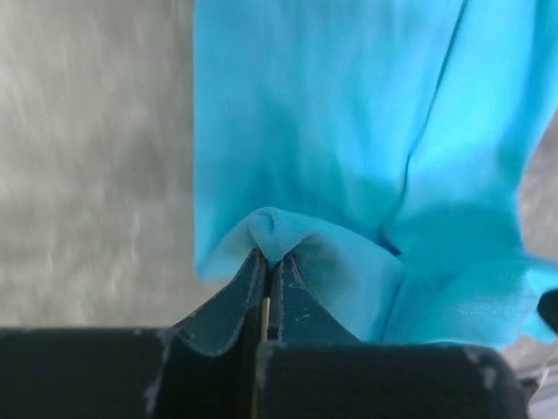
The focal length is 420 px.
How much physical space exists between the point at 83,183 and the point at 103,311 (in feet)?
0.230

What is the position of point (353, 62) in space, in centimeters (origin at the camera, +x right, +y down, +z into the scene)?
(3.3, -6.6, 18.7)

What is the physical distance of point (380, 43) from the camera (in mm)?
186

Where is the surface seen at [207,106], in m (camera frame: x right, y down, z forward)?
(-0.030, -0.043, 0.172)

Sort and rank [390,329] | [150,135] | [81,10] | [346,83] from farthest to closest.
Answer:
[390,329] → [346,83] → [150,135] → [81,10]

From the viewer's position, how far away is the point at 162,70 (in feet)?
0.524

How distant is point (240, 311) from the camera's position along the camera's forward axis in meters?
0.090

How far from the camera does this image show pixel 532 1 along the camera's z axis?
0.663ft

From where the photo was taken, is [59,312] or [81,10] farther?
[59,312]

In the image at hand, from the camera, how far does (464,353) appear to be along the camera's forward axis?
1.28 inches

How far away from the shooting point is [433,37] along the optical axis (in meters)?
0.194

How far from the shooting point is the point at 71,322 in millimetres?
201

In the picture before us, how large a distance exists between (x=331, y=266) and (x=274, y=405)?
142mm

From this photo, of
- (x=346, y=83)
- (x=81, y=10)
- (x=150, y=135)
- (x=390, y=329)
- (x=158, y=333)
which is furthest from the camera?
(x=390, y=329)

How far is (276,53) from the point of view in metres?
0.172

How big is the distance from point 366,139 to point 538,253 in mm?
235

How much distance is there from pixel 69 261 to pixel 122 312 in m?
0.040

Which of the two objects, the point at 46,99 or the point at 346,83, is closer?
the point at 46,99

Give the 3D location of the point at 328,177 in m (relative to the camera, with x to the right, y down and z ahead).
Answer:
(0.025, -0.016, 0.211)

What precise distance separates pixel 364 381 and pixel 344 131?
0.591ft

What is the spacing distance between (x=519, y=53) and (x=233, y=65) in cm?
15.4

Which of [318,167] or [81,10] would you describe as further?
[318,167]

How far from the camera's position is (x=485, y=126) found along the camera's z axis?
232mm
